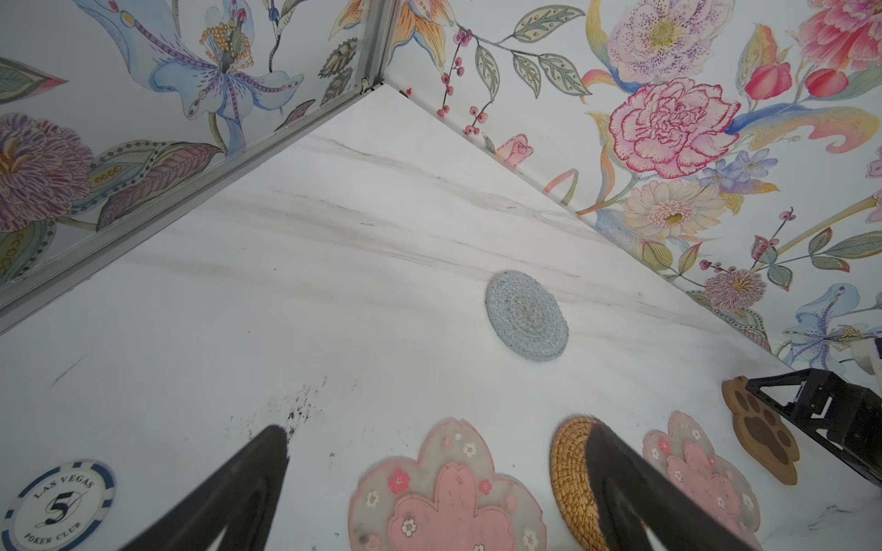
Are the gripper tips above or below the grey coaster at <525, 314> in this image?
Below.
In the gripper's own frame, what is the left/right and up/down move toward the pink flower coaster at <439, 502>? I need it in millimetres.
Right 4 mm and down 164 mm.
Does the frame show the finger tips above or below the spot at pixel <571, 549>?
Above.
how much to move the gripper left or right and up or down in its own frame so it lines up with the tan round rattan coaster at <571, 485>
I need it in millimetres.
Right 122 mm and down 198 mm.
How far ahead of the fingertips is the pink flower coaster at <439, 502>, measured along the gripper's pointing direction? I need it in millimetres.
73 mm.
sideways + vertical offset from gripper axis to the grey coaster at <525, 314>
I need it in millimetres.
Right 106 mm and down 119 mm.
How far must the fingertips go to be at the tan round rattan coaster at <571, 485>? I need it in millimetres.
254 mm.
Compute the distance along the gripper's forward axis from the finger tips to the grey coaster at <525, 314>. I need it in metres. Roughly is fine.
0.24 m.
